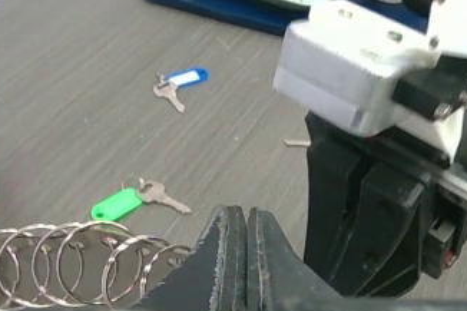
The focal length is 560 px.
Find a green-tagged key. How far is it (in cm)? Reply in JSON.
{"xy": [123, 202], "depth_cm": 47.6}
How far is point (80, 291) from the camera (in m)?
0.420
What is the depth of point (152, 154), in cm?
52.5
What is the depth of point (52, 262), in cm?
43.8
